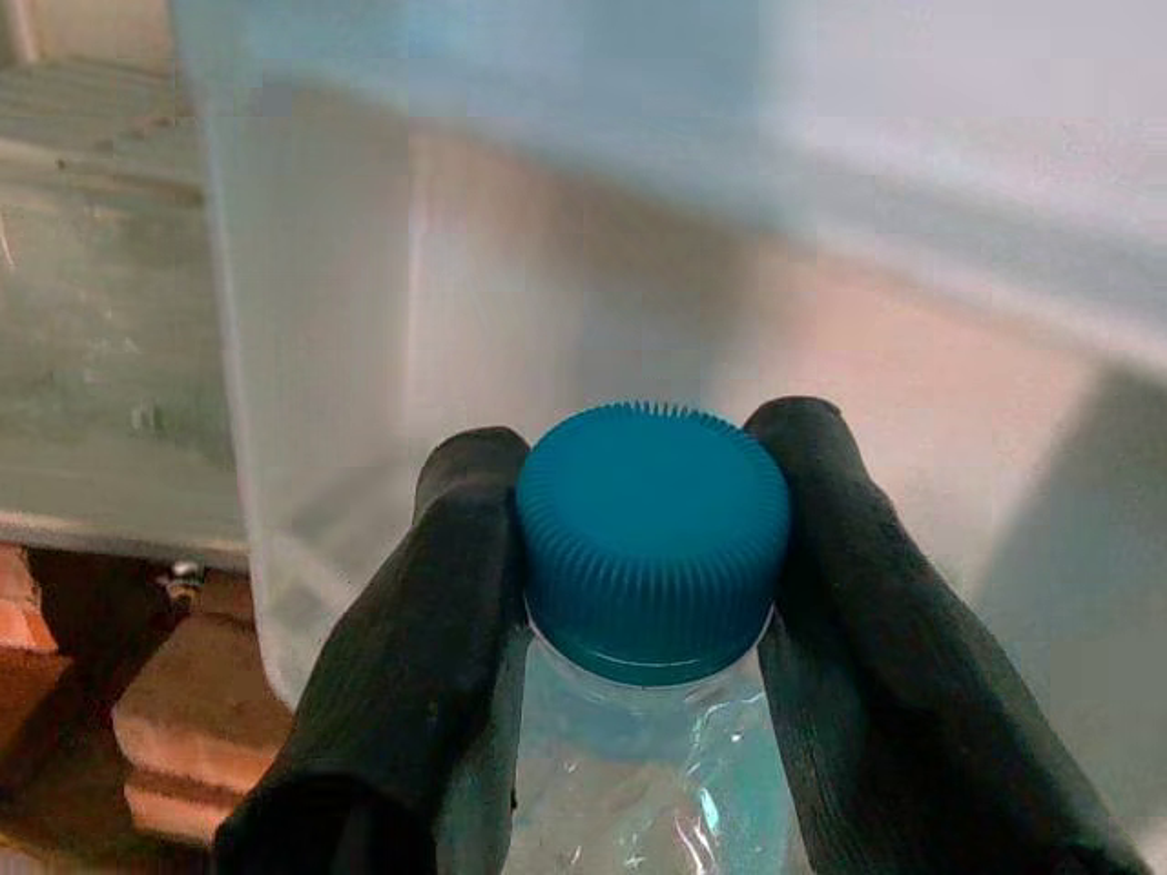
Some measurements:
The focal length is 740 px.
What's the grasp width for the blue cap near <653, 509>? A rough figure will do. Close to 0.03 meters.
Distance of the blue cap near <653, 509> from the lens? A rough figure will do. Somewhere near 0.08 meters.
